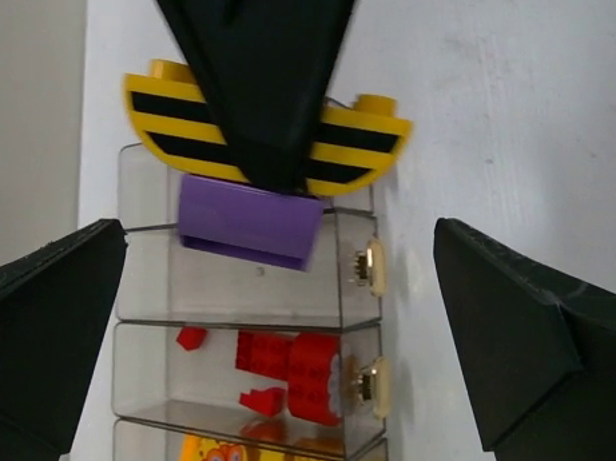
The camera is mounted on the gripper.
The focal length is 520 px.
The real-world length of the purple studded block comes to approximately 3.2 centimeters.
